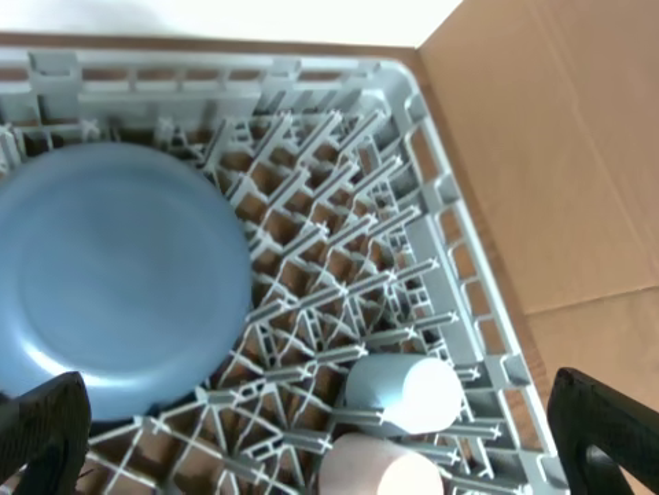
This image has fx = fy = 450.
the surface at (x=573, y=314) vs the surface at (x=651, y=293) farther: the surface at (x=573, y=314)
direct distance the surface at (x=140, y=184)–the surface at (x=132, y=46): 21.7 cm
point-to-point distance the surface at (x=637, y=85)–the surface at (x=651, y=293): 20.7 cm
lens-to-surface at (x=132, y=46) distance: 43.4 cm
the surface at (x=207, y=102) or the surface at (x=549, y=51) nearer camera: the surface at (x=207, y=102)
the surface at (x=637, y=85) depth (from camera): 42.9 cm
